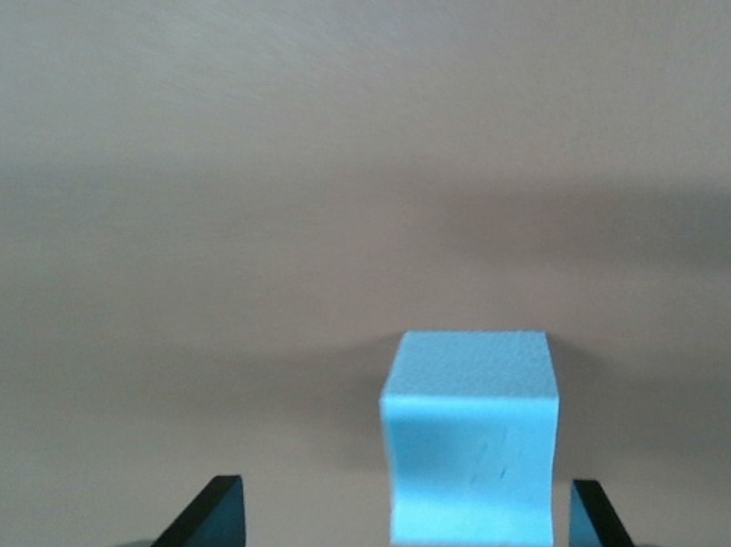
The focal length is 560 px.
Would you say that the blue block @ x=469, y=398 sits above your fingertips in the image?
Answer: yes
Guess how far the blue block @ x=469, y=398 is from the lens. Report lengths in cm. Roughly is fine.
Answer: approx. 19 centimetres
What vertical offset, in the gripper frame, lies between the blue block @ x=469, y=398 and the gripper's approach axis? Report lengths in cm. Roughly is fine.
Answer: up 2 centimetres
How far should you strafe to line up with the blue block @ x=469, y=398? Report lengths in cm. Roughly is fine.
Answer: right 2 centimetres
